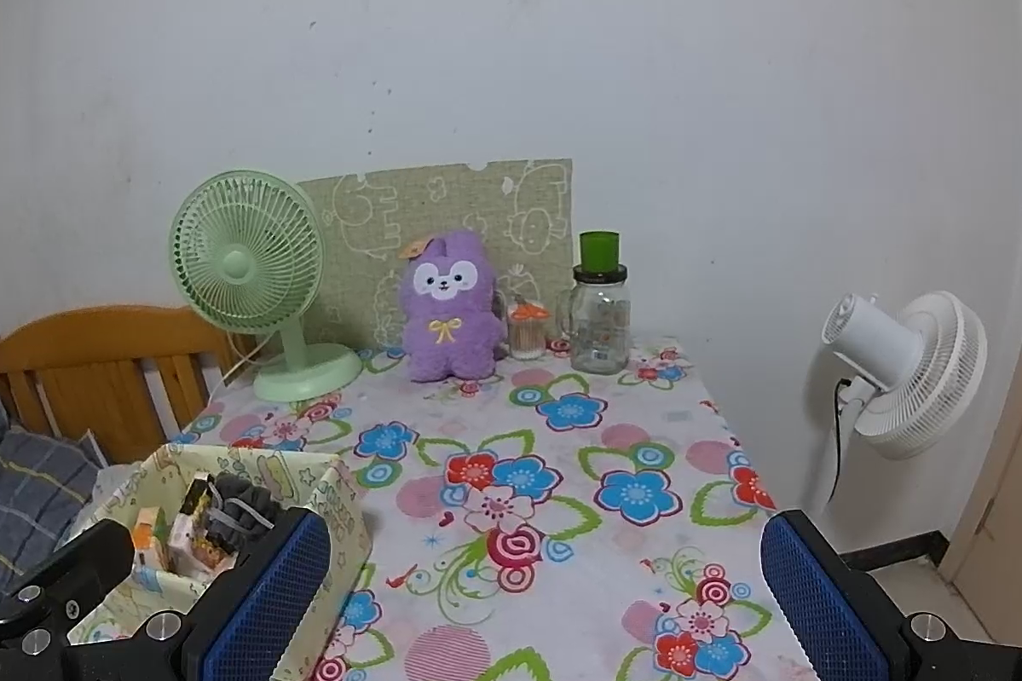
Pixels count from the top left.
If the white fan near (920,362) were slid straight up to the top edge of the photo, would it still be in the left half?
No.
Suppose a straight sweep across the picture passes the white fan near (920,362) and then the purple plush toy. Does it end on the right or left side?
Left.
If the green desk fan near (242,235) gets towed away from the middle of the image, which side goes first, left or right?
Left.
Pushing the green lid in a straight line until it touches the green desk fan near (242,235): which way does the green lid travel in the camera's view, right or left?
Left.
